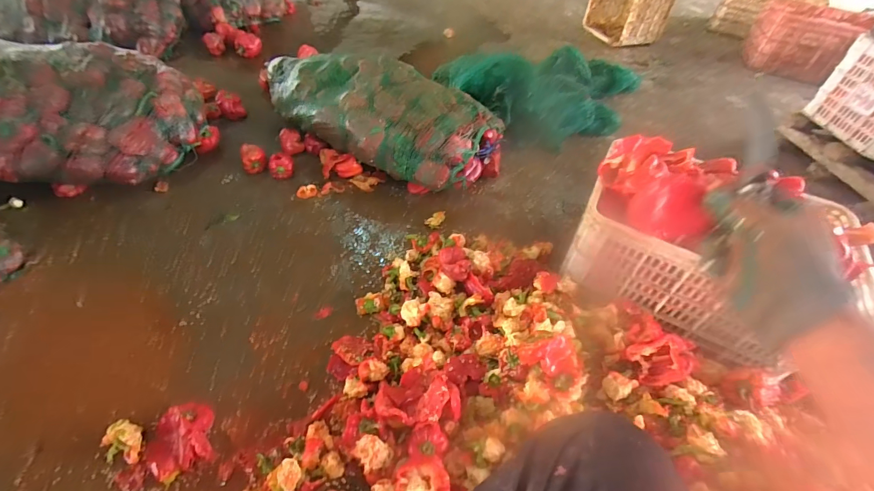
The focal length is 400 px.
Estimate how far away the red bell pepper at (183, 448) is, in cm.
71.8
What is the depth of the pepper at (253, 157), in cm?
125.7
